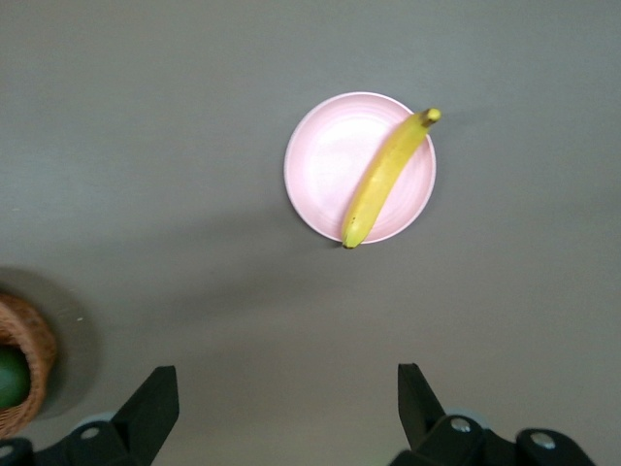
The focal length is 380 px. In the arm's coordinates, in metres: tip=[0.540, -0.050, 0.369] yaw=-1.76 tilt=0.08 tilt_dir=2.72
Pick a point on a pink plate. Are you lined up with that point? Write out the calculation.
Pink plate: at (324, 165)
Spot straight below the gripper: (307, 226)
Gap right in the picture ~ 0.024 m
Gap up in the picture ~ 0.085 m
Picture right, in the arm's axes = (cos(yaw), sin(yaw)) = (cos(-1.76), sin(-1.76)) = (-0.188, -0.982)
Picture up, in the arm's axes = (-sin(yaw), cos(yaw)) = (0.982, -0.188)
Move = gap right * picture right + gap up * picture up = 0.024 * (-0.188, -0.982) + 0.085 * (0.982, -0.188) = (0.079, -0.040) m
New position = tip + move = (0.540, -0.050) + (0.079, -0.040) = (0.619, -0.090) m
Length of the move = sqrt(0.079**2 + (-0.040)**2) = 0.089 m
Lined up (within 0.02 m)? 0.089 >= 0.02, so no
